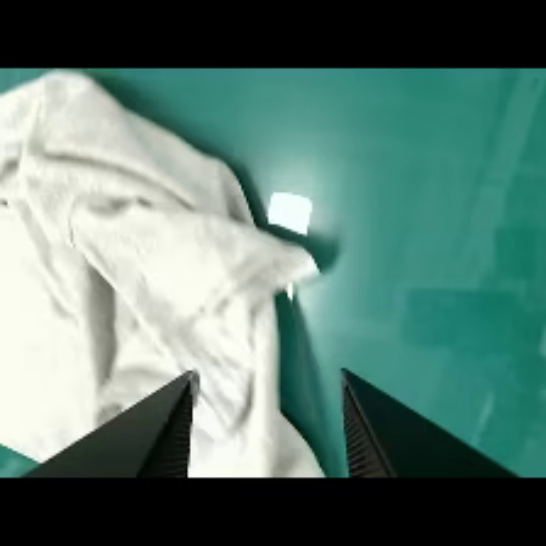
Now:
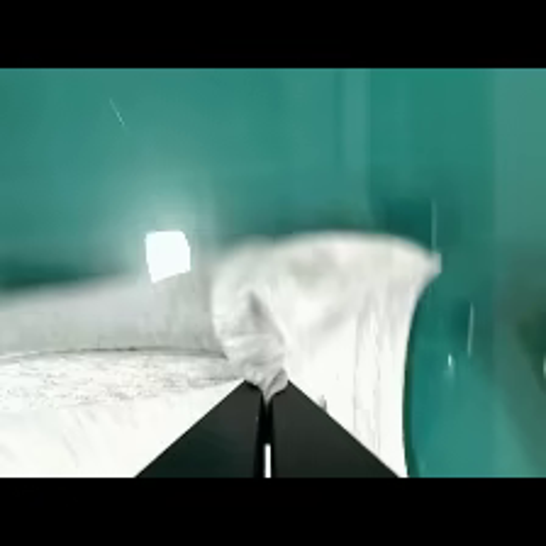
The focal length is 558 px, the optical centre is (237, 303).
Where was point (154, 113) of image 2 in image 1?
out of view
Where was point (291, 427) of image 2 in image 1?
on the gripper
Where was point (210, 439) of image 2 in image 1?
on the gripper
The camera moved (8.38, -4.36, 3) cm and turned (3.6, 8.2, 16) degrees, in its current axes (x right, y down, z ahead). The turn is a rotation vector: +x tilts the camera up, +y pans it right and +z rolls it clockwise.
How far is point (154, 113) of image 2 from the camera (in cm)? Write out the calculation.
Match in image 1: out of view, so can't triangulate
Estimated depth: about 26.2 cm
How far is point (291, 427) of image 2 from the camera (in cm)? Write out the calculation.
Match in image 1: it moves with the camera, so can't triangulate
Estimated depth: about 12.5 cm
